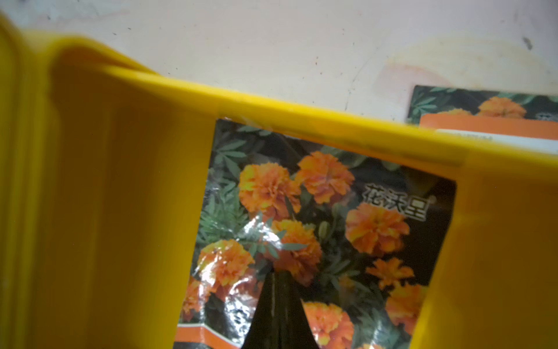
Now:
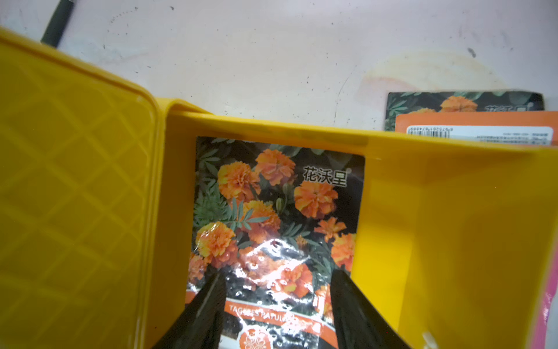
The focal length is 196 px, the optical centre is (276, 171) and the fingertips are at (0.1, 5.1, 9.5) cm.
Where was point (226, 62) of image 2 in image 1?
[220, 30]
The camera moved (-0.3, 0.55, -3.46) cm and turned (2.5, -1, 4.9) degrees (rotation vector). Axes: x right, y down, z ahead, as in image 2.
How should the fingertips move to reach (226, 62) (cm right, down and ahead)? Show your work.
Same point in image 1: (220, 30)
Lens distortion: small
Corrected for the turn = (220, 30) rotated by (-2.5, 1, -4.9) degrees = (214, 48)
Parallax in y = 48 - 62 = -14 px
Pixels from centre = 48 - 171 = -123 px
Depth = (focal length * move down - pixels from centre * move ahead) / parallax = (196 * 0.55 - (-123) * (-3.46)) / (-14) = (107.8 - 425.58) / (-14) = -317.78 / (-14) = 22.7 cm
Right of the camera ≈ -5.8 cm
Down from the camera ≈ -11.8 cm
Offset = (right, down, depth) - fingertips = (-5.8, -11.8, 22.7) - (0.1, 5.1, 9.5) = (-5.9, -16.9, 13.2) cm
Is that point where the fingertips would close? no
